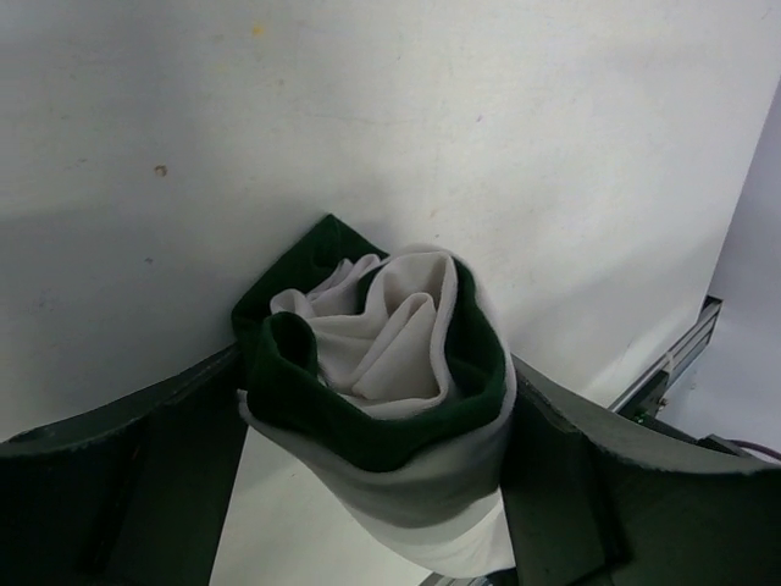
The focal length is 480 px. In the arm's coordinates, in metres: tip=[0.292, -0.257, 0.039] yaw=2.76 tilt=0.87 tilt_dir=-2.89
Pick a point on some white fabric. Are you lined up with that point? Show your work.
White fabric: at (435, 509)
Where the gripper would land if lowered vertically: (317, 322)
Gap right in the image ≈ -0.020 m, ignoring height (the point only appears right of the landing spot because of the viewpoint)
Gap up in the image ≈ -0.015 m
Image right, in the arm's axes = (cos(yaw), sin(yaw)) = (cos(2.76), sin(2.76)) = (-0.928, 0.372)
Image up, in the arm's axes = (-sin(yaw), cos(yaw)) = (-0.372, -0.928)
Move = gap right × image right + gap up × image up = -0.020 × (-0.928, 0.372) + (-0.015) × (-0.372, -0.928) = (0.024, 0.006) m
New position = tip + move = (0.292, -0.257) + (0.024, 0.006) = (0.316, -0.251) m
Distance to move = √(0.024² + 0.006²) = 0.025 m
Lined up (within 0.02 m)? 0.025 ≥ 0.02, so no
